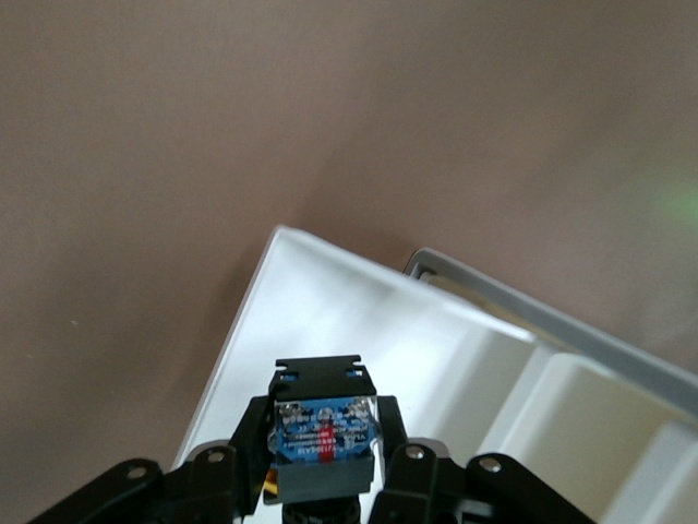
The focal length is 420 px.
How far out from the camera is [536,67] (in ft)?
1.096

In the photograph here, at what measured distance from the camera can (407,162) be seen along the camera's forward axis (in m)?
0.324

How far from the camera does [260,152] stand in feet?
0.938

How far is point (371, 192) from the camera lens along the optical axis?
1.056ft

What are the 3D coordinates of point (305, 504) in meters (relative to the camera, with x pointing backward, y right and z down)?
(-0.144, -0.016, 0.083)

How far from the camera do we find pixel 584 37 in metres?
0.340

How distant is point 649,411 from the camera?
172 mm

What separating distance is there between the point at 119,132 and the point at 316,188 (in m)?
0.130

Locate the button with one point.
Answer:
(324, 428)

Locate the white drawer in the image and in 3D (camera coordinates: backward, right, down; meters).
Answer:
[327,311], at (-0.325, -0.018, 0.037)

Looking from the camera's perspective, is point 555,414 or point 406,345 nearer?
point 555,414

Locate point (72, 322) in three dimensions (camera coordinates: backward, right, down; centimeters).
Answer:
(-28.0, -18.7, 3.9)

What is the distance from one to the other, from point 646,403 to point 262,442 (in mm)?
155

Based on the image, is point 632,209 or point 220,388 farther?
point 632,209

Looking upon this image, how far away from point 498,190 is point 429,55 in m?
0.126

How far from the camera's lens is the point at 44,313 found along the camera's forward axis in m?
0.272

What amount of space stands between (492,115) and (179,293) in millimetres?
275

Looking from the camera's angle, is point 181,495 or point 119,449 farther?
point 119,449

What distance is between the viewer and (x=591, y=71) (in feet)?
1.158
